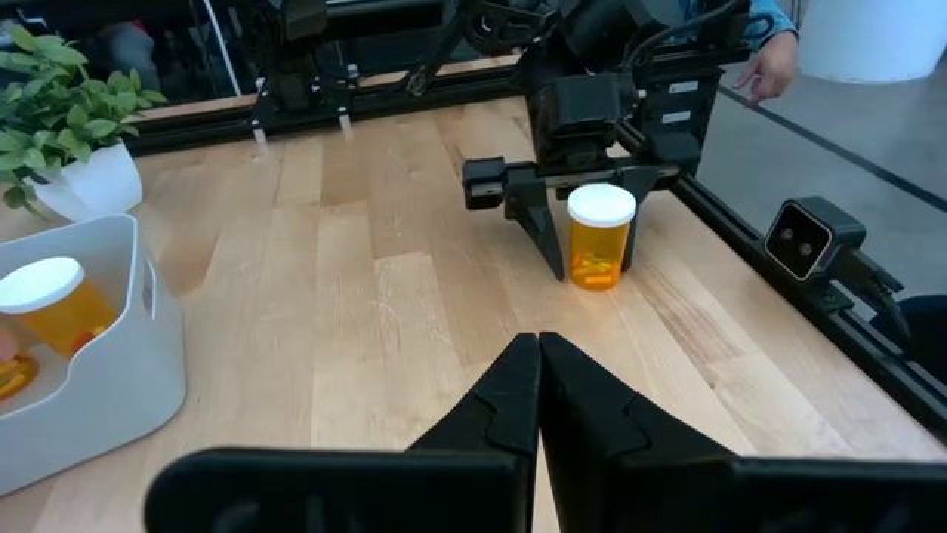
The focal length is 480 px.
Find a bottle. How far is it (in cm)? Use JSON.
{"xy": [601, 236], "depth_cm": 32.4}
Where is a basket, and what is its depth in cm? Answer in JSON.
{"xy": [148, 356], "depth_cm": 26.4}
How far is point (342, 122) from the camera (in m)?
0.603
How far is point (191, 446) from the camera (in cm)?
27.3
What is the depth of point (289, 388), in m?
0.301
